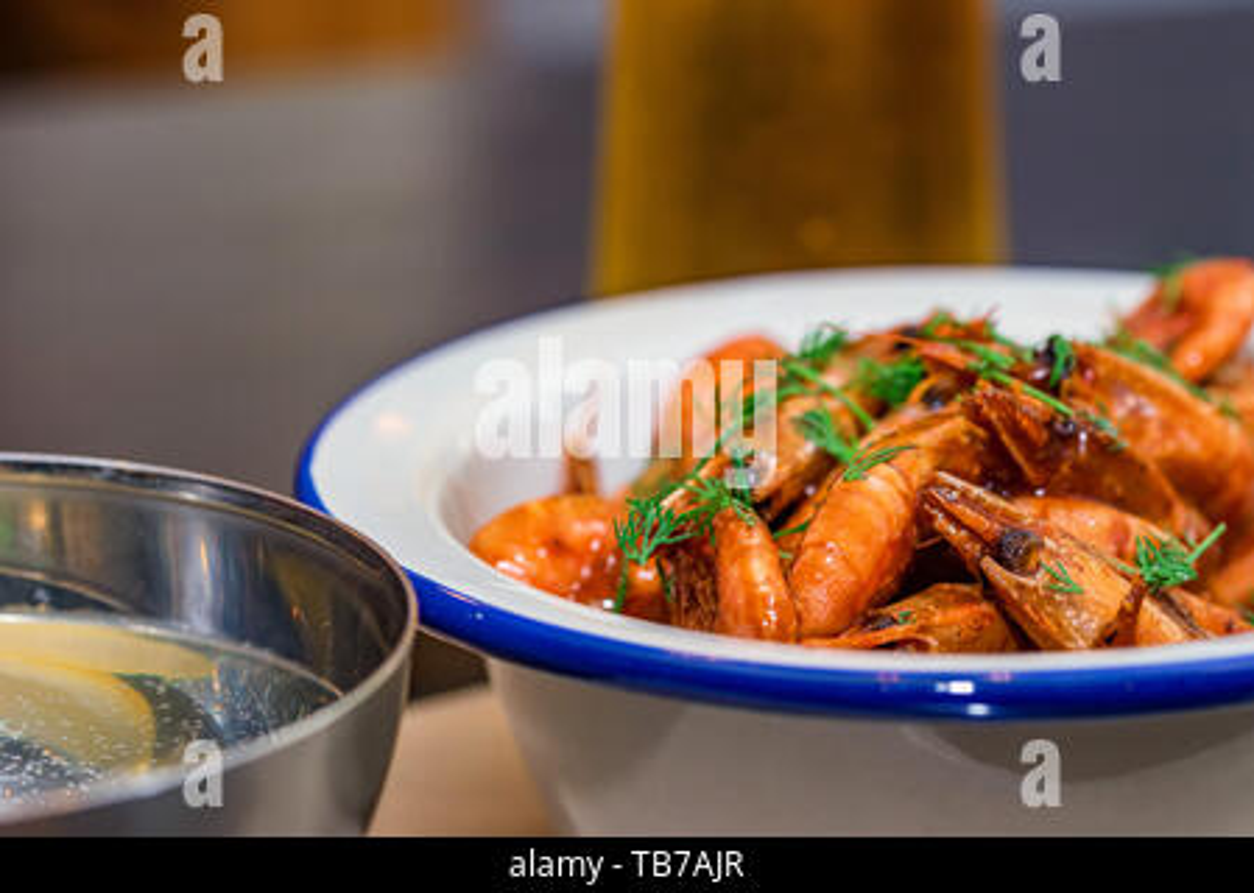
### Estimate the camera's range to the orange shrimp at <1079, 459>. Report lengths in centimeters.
50.6 centimeters

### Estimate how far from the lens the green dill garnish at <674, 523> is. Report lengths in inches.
19.1 inches

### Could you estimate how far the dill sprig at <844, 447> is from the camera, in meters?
0.518 meters

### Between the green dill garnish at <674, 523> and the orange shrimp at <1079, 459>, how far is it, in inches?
3.1 inches

